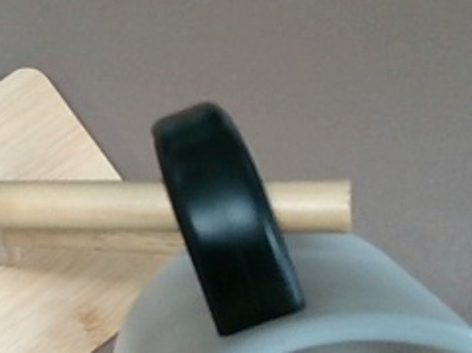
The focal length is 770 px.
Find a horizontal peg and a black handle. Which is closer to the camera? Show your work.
Horizontal peg: pixel (87, 206), depth: about 15.4 cm
Black handle: pixel (226, 217), depth: about 12.6 cm
Depths: 12.6 < 15.4
Answer: black handle
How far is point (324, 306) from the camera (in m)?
0.13
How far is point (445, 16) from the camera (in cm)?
49.8
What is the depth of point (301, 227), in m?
0.15
